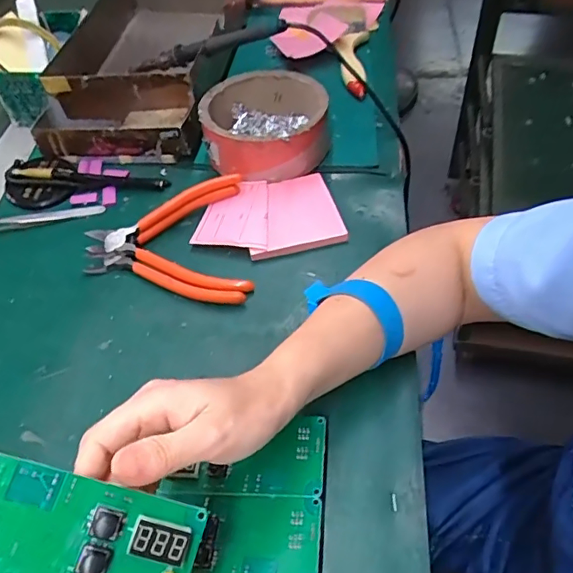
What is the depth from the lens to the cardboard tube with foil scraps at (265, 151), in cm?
52.5
